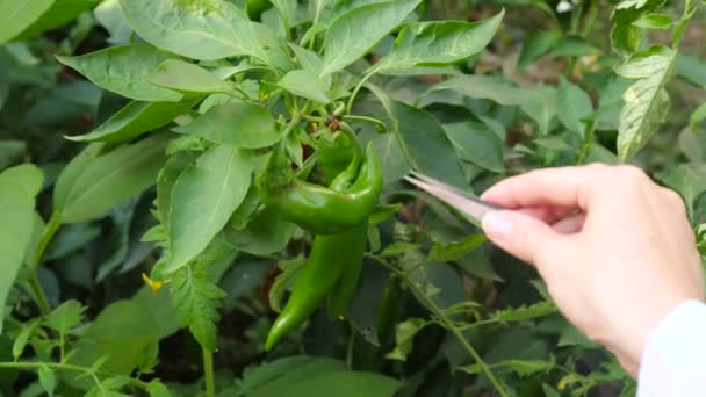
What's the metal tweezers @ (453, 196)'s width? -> approx. 0.8 centimeters
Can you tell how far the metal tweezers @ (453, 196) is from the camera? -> approx. 69.6 centimeters
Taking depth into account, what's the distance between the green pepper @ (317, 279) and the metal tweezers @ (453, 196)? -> approx. 12.0 centimeters
